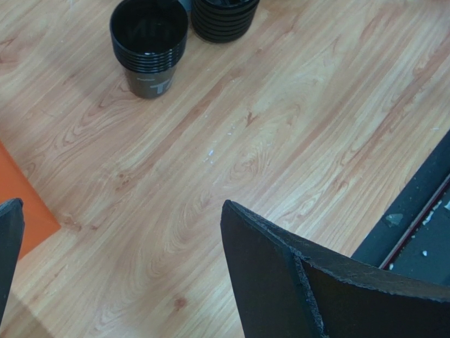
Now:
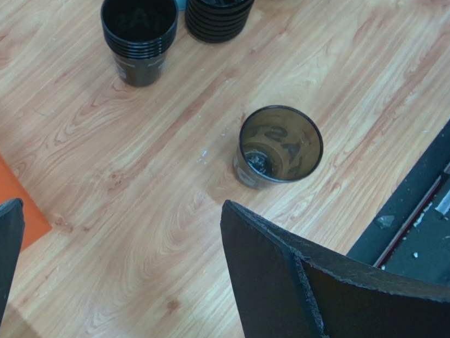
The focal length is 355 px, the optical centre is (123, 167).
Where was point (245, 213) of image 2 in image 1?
on the gripper
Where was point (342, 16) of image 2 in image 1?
[349, 13]
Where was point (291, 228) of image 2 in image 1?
[298, 227]
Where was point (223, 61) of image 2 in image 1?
[229, 60]
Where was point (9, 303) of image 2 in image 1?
[18, 301]
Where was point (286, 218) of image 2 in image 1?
[293, 216]
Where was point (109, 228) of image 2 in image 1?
[117, 226]
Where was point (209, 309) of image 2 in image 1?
[216, 307]
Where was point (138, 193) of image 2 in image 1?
[145, 192]
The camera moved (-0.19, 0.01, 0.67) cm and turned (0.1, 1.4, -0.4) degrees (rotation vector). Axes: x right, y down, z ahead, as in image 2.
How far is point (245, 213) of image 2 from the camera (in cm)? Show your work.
Same point in image 1: it moves with the camera, so can't triangulate
Estimated depth ≈ 12.4 cm
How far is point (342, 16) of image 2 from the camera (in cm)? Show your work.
Same point in image 1: (349, 13)
Lens distortion: small
With the camera's turn undone = (349, 13) rotated by (-0.1, -1.4, 0.4) degrees = (338, 18)
Shift in x = 338 - 342 = -4 px, too small to triangulate
Estimated depth ≈ 53.0 cm
